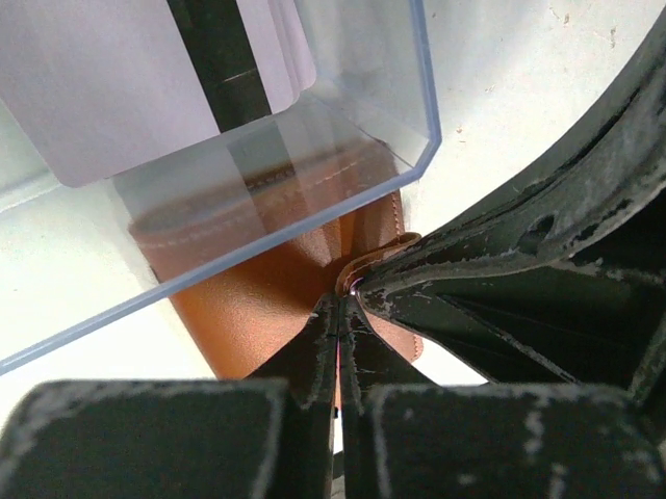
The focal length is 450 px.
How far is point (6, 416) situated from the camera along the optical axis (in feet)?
0.469

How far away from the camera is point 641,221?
0.068m

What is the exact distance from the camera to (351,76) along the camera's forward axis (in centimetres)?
12.9

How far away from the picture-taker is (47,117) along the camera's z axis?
8.8 cm

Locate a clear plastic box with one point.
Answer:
(388, 114)

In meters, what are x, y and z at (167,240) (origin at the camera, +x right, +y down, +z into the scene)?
(-0.047, -0.003, 0.127)

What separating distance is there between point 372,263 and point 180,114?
7.7cm

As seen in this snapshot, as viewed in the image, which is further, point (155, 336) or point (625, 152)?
point (155, 336)

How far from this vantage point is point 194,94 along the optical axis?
0.316ft

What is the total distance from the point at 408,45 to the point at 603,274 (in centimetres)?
8.8

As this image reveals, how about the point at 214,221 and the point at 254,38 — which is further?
the point at 214,221

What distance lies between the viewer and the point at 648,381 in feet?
0.255

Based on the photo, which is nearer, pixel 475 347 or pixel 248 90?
pixel 248 90

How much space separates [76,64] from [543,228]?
3.65 inches

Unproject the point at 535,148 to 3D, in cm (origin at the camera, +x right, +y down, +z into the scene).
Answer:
(8.0, -4.0, 17.4)

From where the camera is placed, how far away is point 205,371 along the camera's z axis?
0.544 feet

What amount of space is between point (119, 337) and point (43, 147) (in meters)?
0.073

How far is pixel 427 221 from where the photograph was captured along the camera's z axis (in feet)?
0.561
